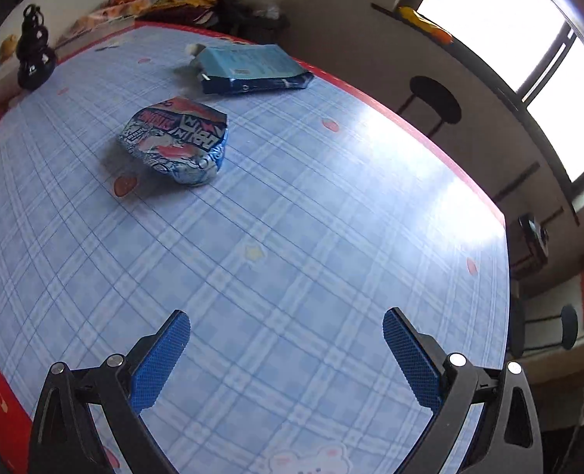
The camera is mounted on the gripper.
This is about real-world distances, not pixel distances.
The spot at pixel (194,50) and the spot at pixel (470,340) sit about 550 mm from each other.
The spot at pixel (97,210) and the spot at pixel (152,259) sit about 75 mm from each other.
The spot at pixel (436,69) and the spot at pixel (445,204) sit about 878 mm from each other.
